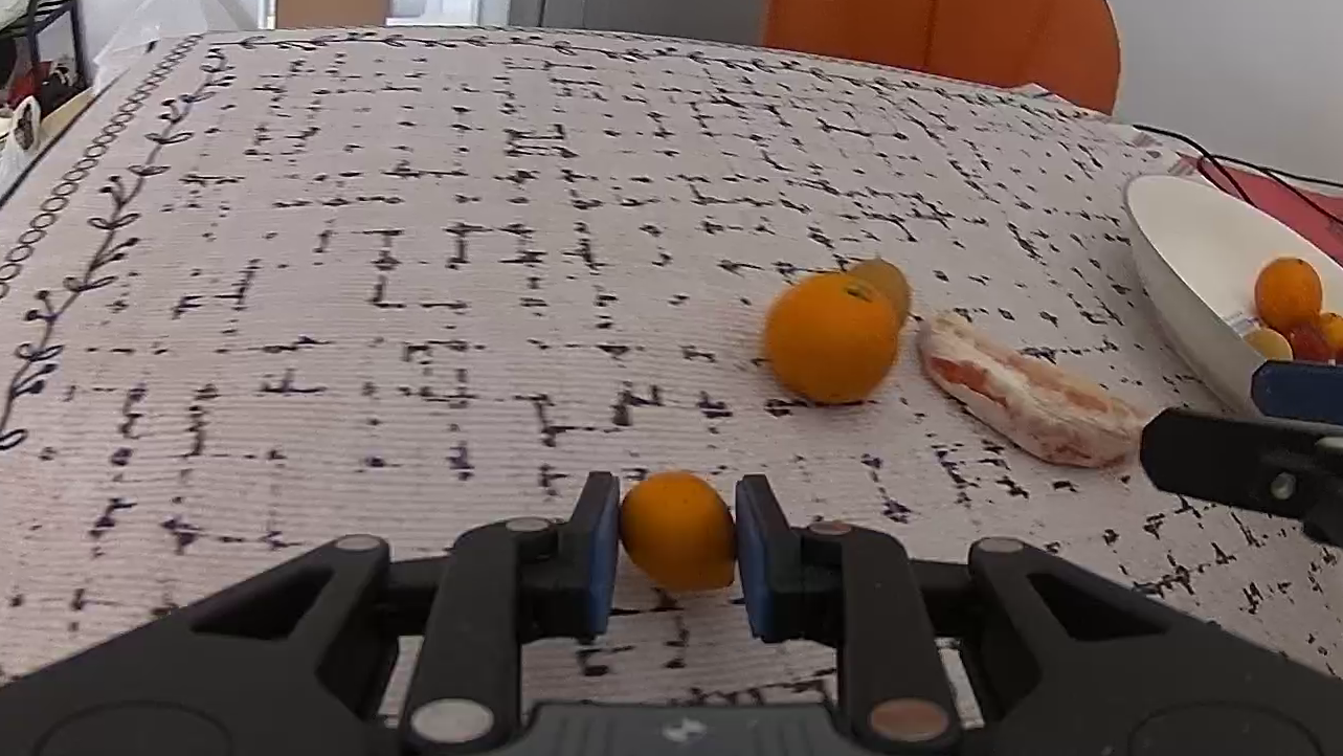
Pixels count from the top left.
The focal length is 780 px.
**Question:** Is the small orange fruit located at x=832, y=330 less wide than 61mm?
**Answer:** yep

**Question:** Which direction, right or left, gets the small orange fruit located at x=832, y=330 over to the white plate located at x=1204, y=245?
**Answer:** right

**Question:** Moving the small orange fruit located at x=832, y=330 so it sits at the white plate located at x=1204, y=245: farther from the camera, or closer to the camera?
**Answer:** farther

